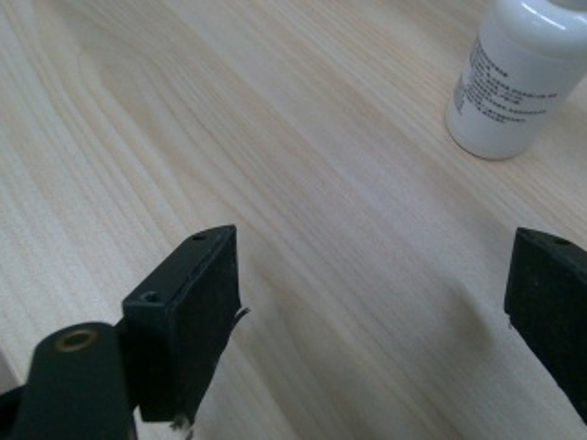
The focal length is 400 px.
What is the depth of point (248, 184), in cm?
12.7
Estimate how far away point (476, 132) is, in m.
0.124
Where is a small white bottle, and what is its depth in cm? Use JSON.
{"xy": [543, 41], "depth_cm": 9.1}
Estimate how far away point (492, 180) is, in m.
0.130
